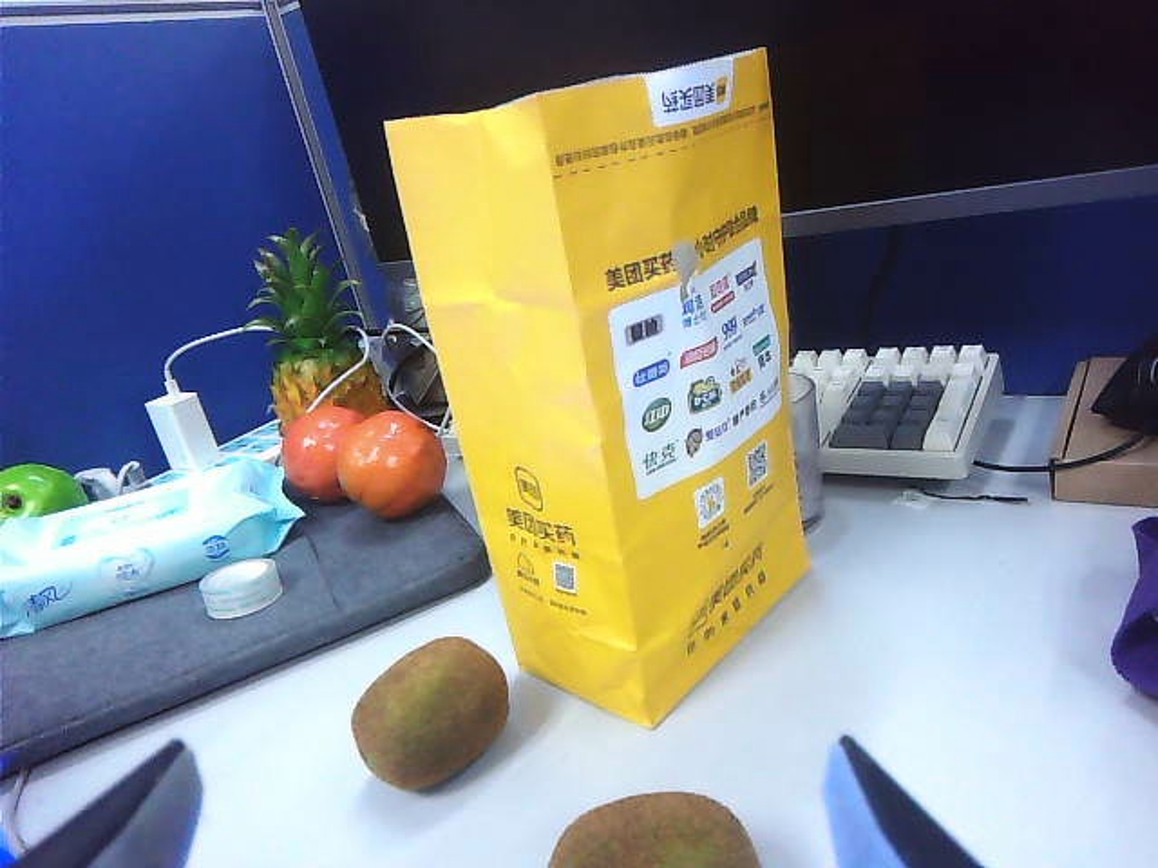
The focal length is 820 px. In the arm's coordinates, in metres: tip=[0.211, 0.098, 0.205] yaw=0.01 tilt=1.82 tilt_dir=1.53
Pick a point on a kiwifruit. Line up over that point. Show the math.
Kiwifruit: at (655, 834)
Where the gripper would land: below the image
Offset right in the image ≈ -0.001 m
Offset up in the image ≈ 0.136 m
Image right, in the arm's axes = (cos(yaw), sin(yaw)) = (cos(0.01), sin(0.01)) = (1.000, 0.010)
Image up, in the arm's axes = (-sin(yaw), cos(yaw)) = (-0.010, 1.000)
Move = offset right · image right + offset up · image up = -0.001 · (1.000, 0.010) + 0.136 · (-0.010, 1.000) = (-0.002, 0.136) m
Goal = tip + move = (0.211, 0.098) + (-0.002, 0.136) = (0.209, 0.234) m
Distance to move = √((-0.002)² + 0.136²) = 0.136 m
Lined up before the move (within 0.02 m)? 0.136 ≥ 0.02, so no
